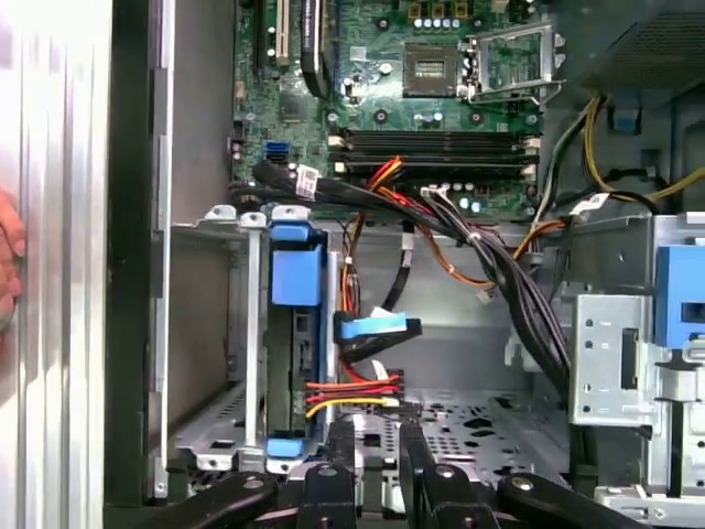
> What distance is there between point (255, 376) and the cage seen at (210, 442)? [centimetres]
Around 4.6 centimetres.
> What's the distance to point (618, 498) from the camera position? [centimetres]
Maybe 19.6 centimetres.
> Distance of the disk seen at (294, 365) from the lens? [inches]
8.5 inches.
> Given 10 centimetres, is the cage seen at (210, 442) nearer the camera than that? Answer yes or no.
no
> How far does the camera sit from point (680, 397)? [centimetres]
I'd say 19.5 centimetres.
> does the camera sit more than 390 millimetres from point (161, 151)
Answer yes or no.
no
